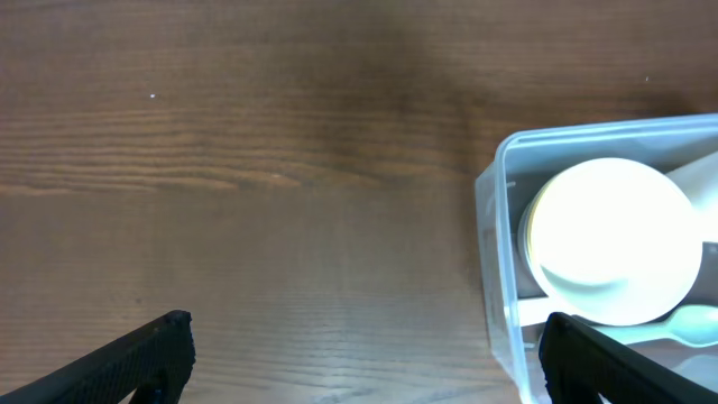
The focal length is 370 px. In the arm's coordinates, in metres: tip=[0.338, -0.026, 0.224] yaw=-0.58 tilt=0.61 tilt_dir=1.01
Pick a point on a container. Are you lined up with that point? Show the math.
Container: pixel (664, 141)
Going straight down, the gripper lands at: (363, 279)
Error right in the picture ≈ 0.208 m
Error up in the picture ≈ 0.099 m
Picture right, in the arm's axes = (cos(yaw), sin(yaw)) = (cos(-0.58), sin(-0.58)) = (0.836, -0.548)
Picture up, in the arm's axes = (-sin(yaw), cos(yaw)) = (0.548, 0.836)
Move = error right × picture right + error up × picture up = 0.208 × (0.836, -0.548) + 0.099 × (0.548, 0.836) = (0.228, -0.031) m
Target = tip + move = (0.338, -0.026) + (0.228, -0.031) = (0.566, -0.057) m
Length of the move = √(0.228² + (-0.031)²) = 0.230 m
Lined up (within 0.02 m)? 0.230 ≥ 0.02, so no
